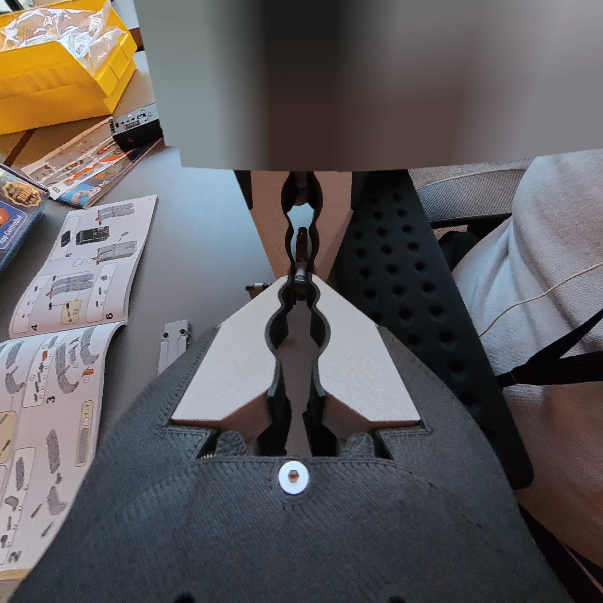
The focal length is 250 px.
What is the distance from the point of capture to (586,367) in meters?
0.140

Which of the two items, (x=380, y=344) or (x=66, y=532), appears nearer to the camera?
(x=66, y=532)

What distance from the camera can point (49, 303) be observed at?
264 millimetres

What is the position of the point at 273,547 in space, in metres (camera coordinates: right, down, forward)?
(-0.005, 0.041, 0.042)

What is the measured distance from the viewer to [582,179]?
0.158 meters

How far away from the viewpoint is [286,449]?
0.185 metres

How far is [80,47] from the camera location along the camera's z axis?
0.405 m

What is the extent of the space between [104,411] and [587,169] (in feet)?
1.273

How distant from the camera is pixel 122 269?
274mm

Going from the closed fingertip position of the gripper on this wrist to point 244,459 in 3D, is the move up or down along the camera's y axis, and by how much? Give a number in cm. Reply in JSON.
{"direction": "down", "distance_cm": 4.8}

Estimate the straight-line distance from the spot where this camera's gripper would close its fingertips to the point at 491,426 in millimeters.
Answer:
153

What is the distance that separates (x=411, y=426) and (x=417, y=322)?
5.71 inches

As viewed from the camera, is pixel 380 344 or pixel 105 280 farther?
pixel 105 280

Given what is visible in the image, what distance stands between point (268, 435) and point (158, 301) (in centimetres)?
17.2

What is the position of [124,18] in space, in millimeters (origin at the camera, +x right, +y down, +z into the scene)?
(-455, -729, 652)

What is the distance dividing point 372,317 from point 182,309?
0.593 feet

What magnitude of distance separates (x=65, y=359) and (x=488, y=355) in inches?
14.13

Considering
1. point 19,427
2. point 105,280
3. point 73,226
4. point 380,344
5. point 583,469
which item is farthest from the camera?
point 73,226

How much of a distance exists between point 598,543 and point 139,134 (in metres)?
0.638

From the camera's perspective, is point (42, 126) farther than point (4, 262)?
Yes

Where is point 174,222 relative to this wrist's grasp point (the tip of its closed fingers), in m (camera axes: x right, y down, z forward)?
(-0.155, -0.083, 0.157)

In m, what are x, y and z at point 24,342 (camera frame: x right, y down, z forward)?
(-0.263, 0.039, 0.240)

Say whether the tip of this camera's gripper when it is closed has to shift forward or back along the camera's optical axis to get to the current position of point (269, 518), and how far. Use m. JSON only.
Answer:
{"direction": "back", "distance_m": 0.108}

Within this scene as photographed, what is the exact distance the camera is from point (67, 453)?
7.78 inches

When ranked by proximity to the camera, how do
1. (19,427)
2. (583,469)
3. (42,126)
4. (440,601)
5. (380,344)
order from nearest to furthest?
1. (440,601)
2. (380,344)
3. (583,469)
4. (19,427)
5. (42,126)

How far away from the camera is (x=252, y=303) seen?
10.9 cm

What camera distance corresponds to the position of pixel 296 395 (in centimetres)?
20.1
